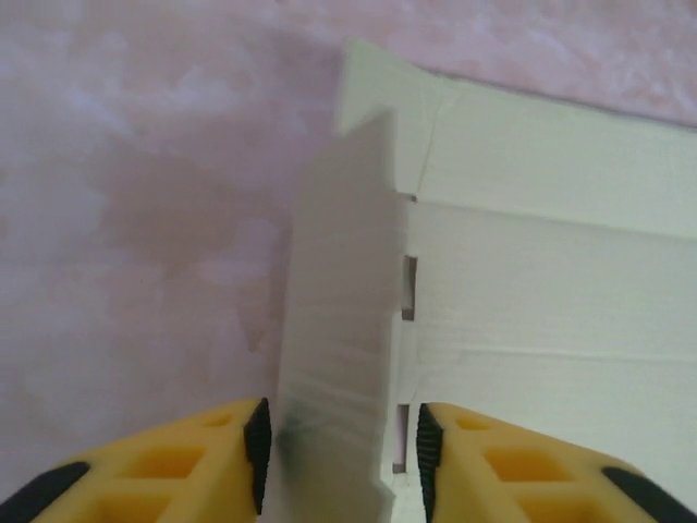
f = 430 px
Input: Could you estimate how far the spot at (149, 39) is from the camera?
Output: 5.6 inches
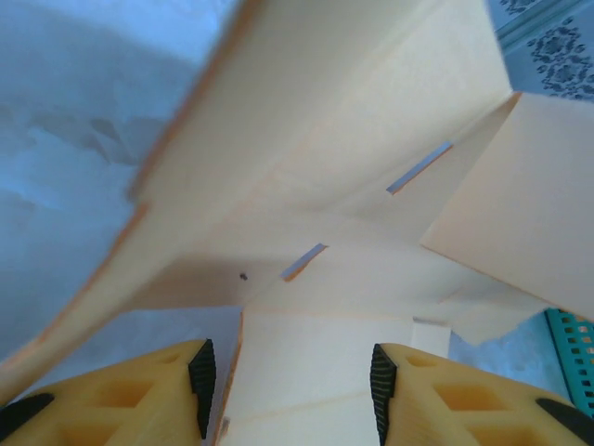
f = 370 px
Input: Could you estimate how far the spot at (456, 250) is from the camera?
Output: 3.4 inches
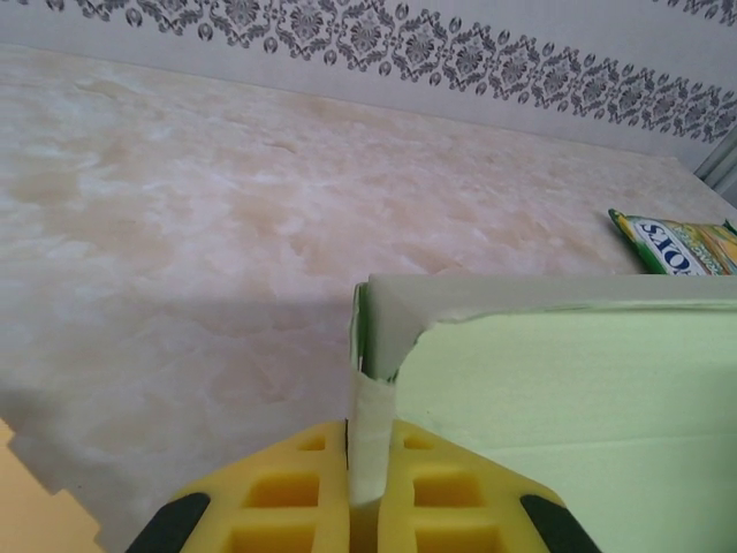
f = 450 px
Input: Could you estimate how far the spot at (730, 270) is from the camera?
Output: 15.4 inches
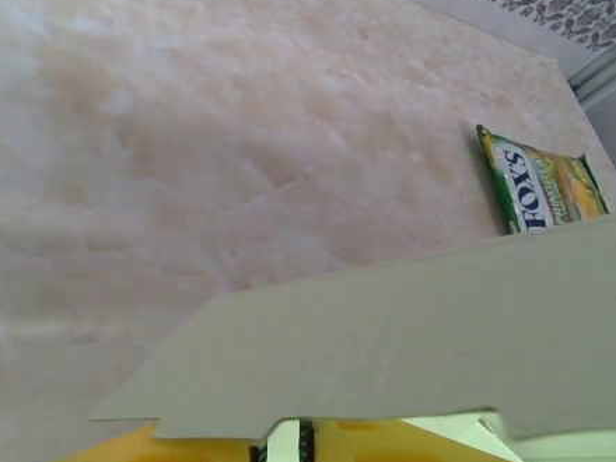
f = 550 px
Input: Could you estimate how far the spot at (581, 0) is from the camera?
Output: 25.3 inches
